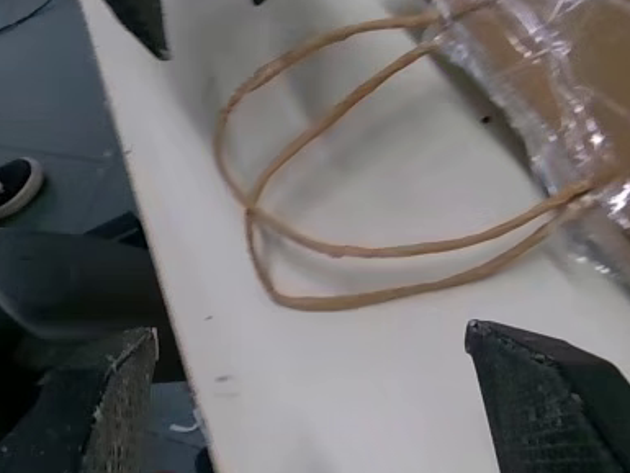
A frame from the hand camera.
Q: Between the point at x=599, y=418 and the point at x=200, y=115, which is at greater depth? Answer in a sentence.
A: The point at x=200, y=115 is the farther one.
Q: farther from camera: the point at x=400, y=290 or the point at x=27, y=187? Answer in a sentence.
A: The point at x=27, y=187 is farther.
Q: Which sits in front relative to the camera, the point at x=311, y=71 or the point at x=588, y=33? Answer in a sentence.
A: That would be the point at x=588, y=33.
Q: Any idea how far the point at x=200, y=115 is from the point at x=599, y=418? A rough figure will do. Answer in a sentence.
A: I'd say 217 millimetres.
